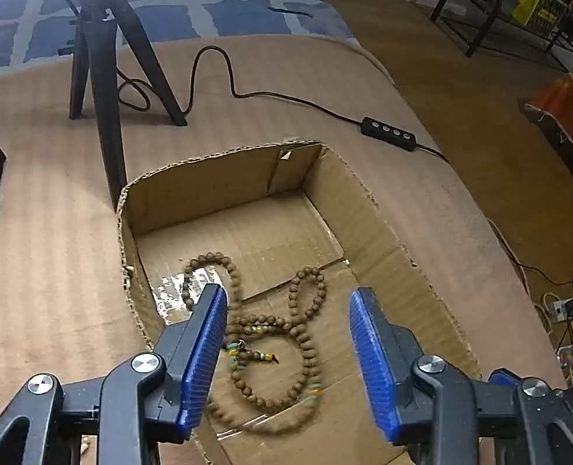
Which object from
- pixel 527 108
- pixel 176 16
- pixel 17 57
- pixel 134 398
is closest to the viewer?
pixel 134 398

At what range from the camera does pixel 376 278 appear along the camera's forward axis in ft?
0.901

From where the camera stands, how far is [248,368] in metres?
0.235

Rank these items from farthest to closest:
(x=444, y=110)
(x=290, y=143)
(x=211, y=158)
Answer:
(x=444, y=110) → (x=290, y=143) → (x=211, y=158)

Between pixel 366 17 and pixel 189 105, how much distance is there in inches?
53.22

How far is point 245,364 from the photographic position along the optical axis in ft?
0.768

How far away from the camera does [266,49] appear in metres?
0.437

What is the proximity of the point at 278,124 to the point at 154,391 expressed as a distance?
13.11 inches

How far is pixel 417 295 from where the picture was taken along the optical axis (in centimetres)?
24.5

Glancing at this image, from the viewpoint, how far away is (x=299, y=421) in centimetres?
22.1

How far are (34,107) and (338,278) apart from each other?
35.8 cm

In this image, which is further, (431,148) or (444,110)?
(444,110)

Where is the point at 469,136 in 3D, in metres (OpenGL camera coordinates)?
(0.603, 0.305, -1.045)

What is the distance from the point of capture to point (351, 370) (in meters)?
0.249

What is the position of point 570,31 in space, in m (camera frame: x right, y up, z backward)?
(1.814, 1.220, -1.458)

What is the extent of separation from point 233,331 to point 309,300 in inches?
2.53

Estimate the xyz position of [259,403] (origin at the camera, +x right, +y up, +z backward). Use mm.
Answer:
(-17, -112, -217)

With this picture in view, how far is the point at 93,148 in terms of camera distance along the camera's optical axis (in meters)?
0.298

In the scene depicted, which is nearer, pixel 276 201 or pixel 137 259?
pixel 137 259

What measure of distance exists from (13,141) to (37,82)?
0.096 meters

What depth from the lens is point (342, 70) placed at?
17.99 inches

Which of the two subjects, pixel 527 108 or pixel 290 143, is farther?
pixel 527 108

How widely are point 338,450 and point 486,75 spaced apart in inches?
66.34
